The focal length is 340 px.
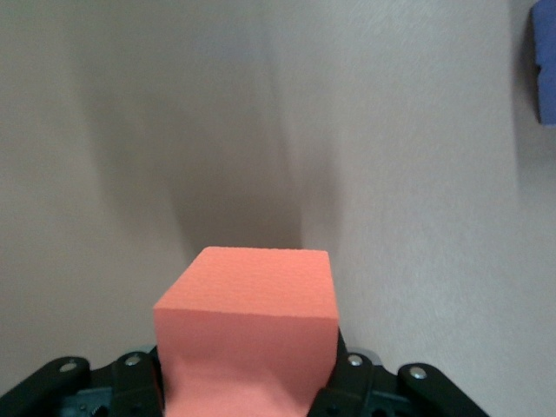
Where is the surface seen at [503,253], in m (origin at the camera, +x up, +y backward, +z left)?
(-0.023, -0.186, -0.124)

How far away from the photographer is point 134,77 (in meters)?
0.197

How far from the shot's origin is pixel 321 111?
0.186 meters

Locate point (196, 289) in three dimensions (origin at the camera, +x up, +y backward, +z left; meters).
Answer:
(-0.026, -0.115, 0.029)

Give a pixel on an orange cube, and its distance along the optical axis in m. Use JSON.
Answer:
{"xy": [248, 313], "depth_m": 0.100}

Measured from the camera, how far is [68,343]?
23.7 centimetres

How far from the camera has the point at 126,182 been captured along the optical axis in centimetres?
20.9

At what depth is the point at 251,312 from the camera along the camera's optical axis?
0.100 meters

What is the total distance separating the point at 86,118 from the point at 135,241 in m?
0.082

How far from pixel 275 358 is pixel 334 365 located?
2.0 centimetres

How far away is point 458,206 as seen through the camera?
18.5 cm

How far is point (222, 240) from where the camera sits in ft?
0.679

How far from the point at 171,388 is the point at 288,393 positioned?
38 millimetres

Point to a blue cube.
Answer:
(546, 61)

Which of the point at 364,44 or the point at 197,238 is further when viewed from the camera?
the point at 197,238

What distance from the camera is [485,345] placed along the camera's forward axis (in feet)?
0.644

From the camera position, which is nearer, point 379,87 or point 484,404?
point 379,87

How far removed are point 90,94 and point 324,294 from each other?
18.6 cm
